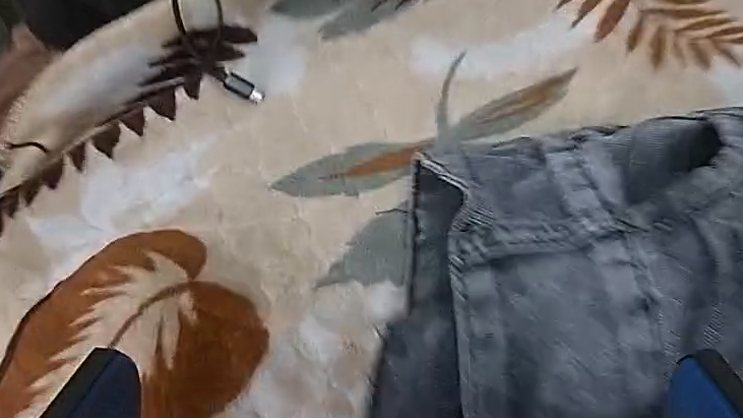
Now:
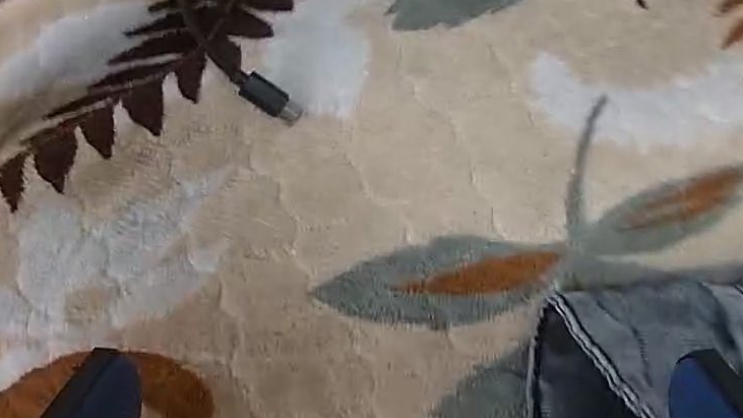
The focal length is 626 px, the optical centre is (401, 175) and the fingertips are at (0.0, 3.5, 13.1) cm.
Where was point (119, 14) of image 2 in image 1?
[144, 52]
